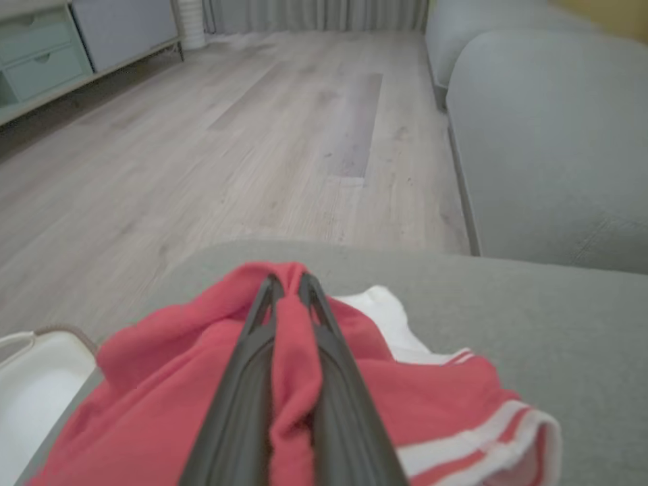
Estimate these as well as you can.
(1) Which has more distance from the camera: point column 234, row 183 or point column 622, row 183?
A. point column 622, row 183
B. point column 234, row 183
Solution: B.
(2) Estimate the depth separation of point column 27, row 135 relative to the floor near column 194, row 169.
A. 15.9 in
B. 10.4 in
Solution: B.
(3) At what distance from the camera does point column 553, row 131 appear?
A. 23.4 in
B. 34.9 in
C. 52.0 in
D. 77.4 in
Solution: A.
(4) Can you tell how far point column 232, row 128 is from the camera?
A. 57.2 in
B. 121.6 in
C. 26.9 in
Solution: A.
